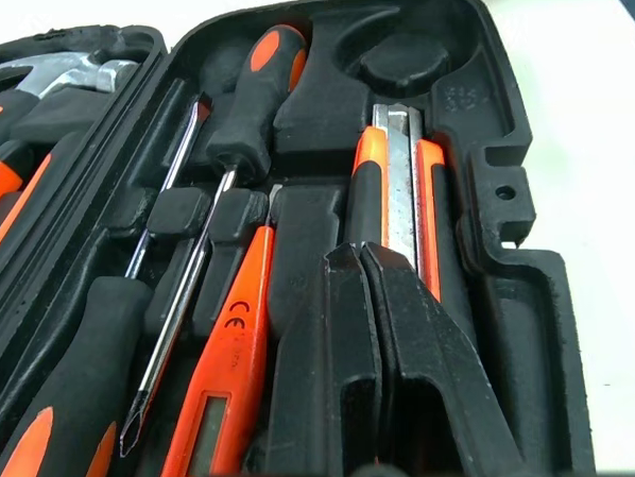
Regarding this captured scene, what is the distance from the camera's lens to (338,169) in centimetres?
14.8

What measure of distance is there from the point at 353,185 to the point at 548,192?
67mm

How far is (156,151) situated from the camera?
0.161m

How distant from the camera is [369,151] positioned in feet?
0.434

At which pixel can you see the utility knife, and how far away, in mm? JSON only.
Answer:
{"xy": [398, 192], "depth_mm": 127}

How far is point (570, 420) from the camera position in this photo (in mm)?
75

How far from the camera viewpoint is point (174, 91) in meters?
0.179

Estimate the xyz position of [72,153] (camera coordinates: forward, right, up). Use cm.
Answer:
(15.9, -9.3, 3.2)

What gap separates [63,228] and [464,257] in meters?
0.122

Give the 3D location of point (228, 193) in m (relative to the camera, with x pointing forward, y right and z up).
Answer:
(0.135, -0.028, 0.014)

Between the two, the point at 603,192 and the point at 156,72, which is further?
the point at 156,72

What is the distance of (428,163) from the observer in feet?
0.425

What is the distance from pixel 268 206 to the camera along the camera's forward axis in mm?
134

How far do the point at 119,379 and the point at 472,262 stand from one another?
95 millimetres

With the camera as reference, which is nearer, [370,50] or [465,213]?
[465,213]

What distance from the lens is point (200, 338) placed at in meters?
0.114

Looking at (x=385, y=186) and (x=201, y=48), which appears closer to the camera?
(x=385, y=186)

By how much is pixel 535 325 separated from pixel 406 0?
14.6 cm

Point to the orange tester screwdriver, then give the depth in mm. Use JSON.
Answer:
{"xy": [234, 372], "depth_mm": 100}
